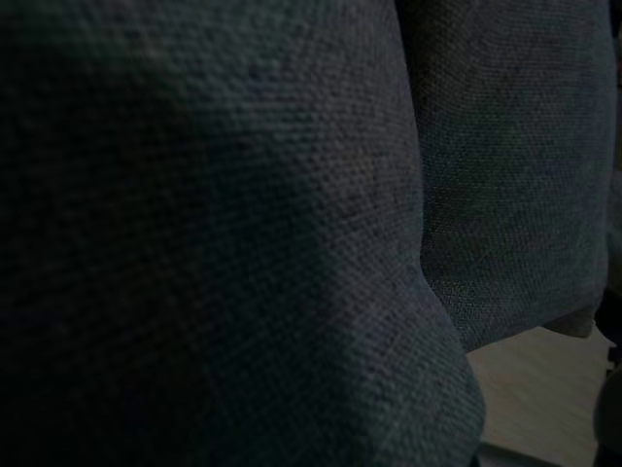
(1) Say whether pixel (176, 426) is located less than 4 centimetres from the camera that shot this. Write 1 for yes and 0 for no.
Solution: 0
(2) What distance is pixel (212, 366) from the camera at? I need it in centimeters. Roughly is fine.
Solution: 6 centimetres
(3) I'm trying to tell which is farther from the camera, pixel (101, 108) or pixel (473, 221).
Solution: pixel (473, 221)
